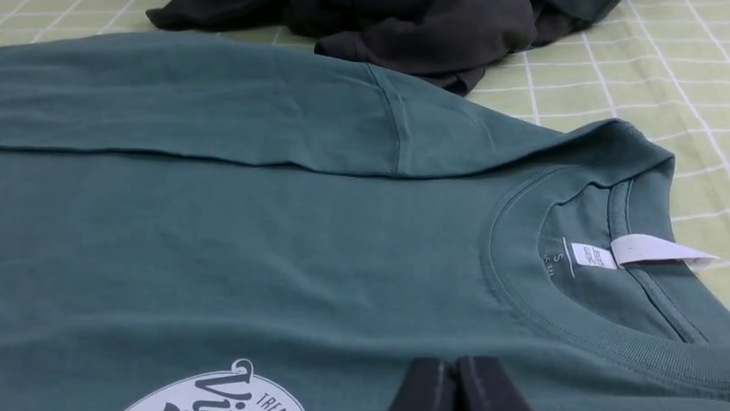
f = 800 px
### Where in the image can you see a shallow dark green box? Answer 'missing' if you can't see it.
missing

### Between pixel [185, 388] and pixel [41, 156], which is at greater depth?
pixel [41, 156]

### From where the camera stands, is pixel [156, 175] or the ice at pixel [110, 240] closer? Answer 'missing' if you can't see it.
missing

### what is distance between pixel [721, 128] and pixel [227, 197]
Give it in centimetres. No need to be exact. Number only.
29

